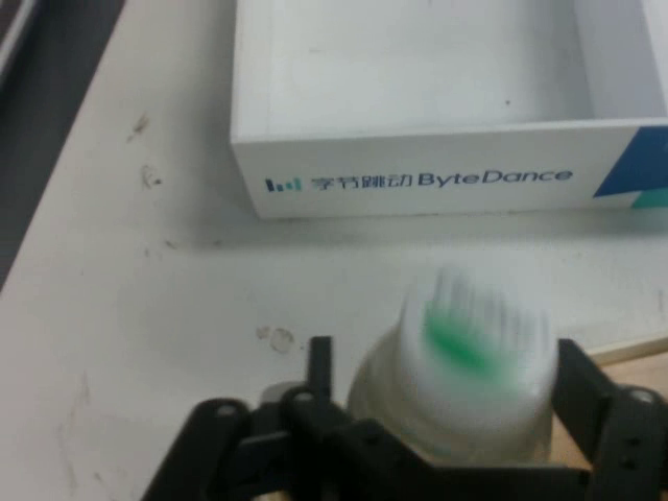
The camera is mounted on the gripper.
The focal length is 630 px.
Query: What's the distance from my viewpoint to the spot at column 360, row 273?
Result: 33.7 cm
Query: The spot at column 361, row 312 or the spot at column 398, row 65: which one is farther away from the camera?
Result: The spot at column 398, row 65
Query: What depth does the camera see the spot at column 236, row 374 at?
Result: 32.1 cm
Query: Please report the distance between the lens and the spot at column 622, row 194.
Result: 32.7 cm
